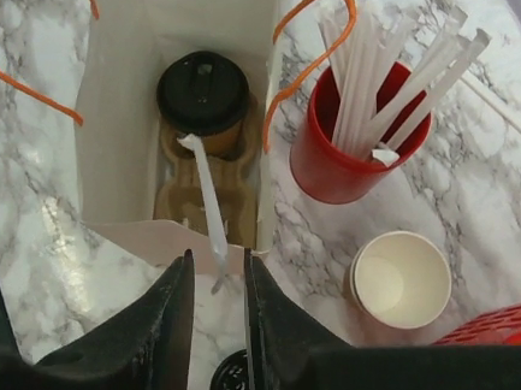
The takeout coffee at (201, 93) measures 0.086m across.
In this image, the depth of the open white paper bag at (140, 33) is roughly 0.383m.
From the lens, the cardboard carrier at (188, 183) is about 0.508m away.
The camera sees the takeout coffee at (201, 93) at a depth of 0.443m.
